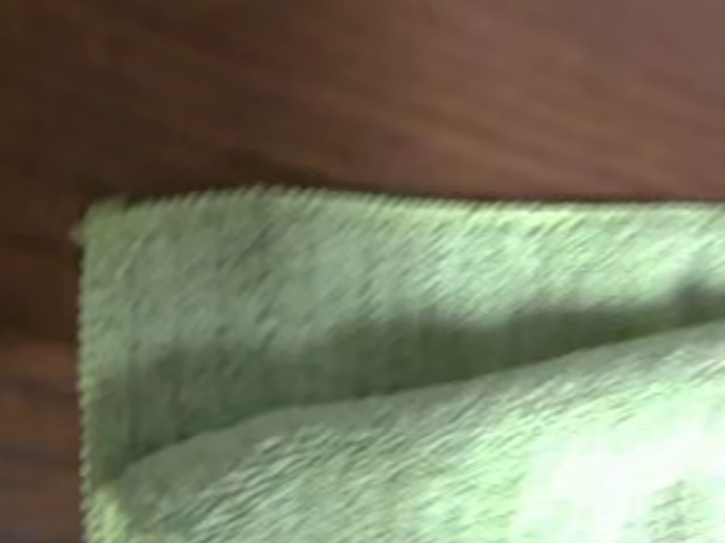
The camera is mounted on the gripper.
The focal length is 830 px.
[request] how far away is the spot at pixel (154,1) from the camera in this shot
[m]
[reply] 0.130 meters.
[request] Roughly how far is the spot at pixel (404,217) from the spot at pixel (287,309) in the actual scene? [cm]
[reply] 3.0 centimeters.
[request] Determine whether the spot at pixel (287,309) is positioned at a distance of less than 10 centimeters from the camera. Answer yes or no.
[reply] No.
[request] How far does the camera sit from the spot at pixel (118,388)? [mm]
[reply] 131 millimeters.
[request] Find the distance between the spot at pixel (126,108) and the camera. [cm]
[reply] 12.8 centimeters.
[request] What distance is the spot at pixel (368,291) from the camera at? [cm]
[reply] 15.8 centimeters.
